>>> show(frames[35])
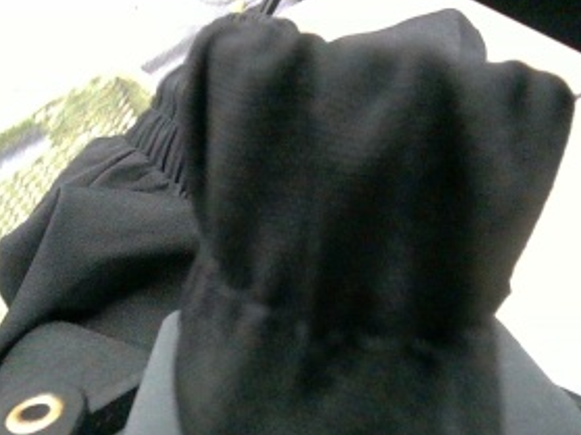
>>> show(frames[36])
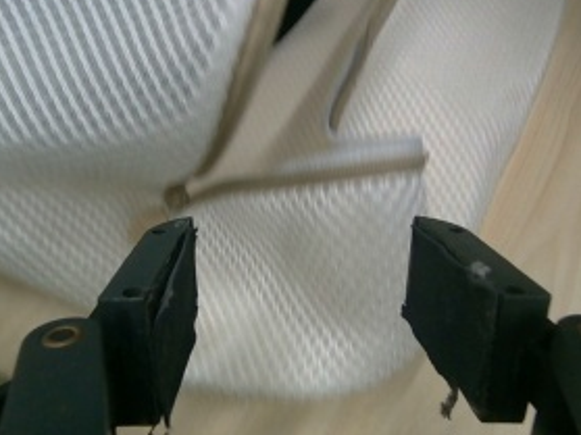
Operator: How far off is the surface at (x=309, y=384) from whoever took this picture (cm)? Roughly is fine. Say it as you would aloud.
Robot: Seventeen centimetres.
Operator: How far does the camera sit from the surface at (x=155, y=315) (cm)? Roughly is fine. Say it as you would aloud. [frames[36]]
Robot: Seven centimetres.
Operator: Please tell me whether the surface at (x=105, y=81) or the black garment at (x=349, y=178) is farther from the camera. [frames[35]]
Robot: The surface at (x=105, y=81).
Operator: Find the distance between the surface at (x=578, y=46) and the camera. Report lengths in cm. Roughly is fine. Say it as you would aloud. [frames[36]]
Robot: Twenty-three centimetres.
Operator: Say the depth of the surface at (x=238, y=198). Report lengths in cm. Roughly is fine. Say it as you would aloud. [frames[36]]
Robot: Nineteen centimetres.
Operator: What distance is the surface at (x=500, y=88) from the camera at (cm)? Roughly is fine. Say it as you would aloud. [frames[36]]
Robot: Twenty-two centimetres.
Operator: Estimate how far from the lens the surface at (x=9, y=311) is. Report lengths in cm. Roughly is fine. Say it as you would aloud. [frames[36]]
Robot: Eighteen centimetres.
